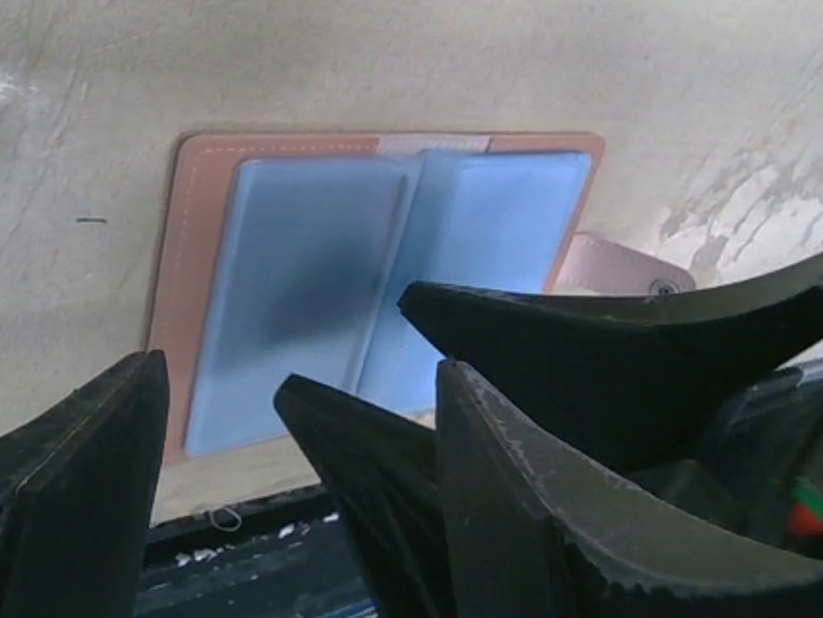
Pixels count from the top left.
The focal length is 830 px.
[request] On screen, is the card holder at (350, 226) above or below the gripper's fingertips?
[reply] above
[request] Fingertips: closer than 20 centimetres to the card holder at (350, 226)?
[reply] yes
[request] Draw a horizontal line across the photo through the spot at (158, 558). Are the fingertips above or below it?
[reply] above
